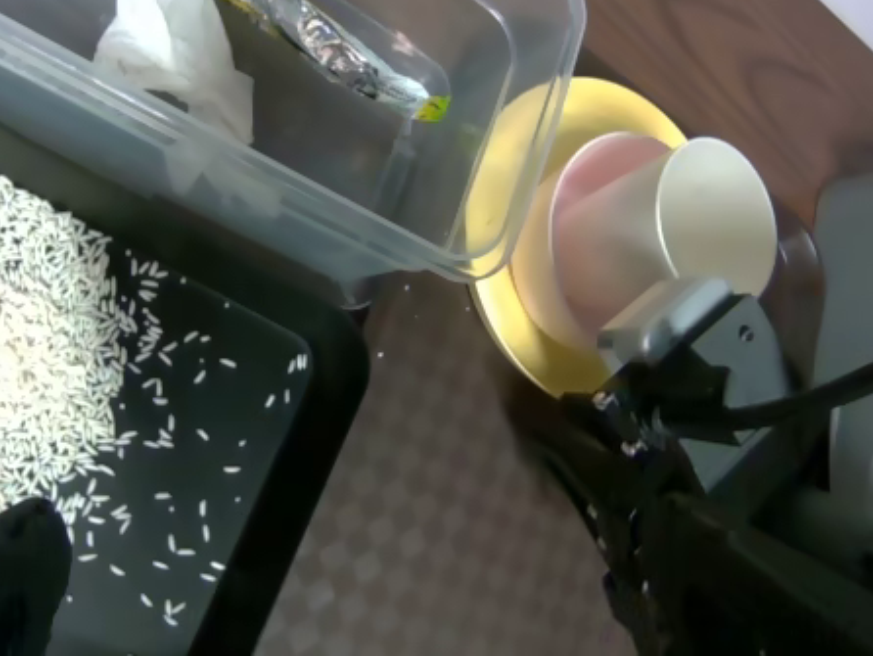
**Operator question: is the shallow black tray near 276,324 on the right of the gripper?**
No

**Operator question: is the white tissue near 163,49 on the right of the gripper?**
No

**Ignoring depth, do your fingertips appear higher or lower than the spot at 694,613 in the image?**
Higher

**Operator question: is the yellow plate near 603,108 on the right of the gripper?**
Yes

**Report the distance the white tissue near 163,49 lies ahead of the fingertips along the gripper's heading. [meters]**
0.202 meters

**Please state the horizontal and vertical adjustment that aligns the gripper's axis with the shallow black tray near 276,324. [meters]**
Left 0.032 meters and down 0.061 meters

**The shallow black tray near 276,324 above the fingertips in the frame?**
Yes

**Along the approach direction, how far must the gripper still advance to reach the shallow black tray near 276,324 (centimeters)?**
18.3 centimeters

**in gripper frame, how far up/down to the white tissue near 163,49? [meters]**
Up 0.053 meters

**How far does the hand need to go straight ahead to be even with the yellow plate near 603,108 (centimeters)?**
30.9 centimeters

